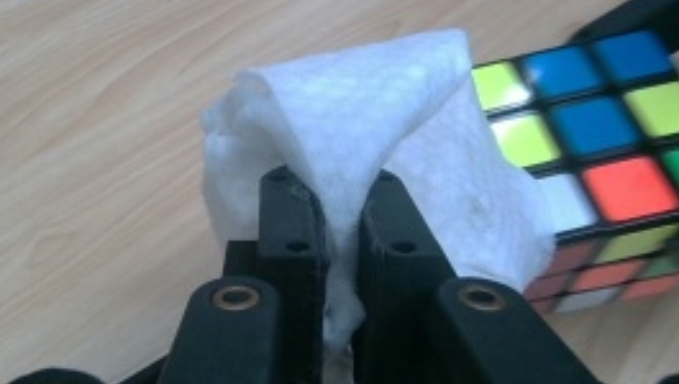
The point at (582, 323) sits 0.203 m from the camera.
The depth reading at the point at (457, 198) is 0.098 m.
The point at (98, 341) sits 0.188 m from the camera.
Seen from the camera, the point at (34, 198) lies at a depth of 0.222 m.
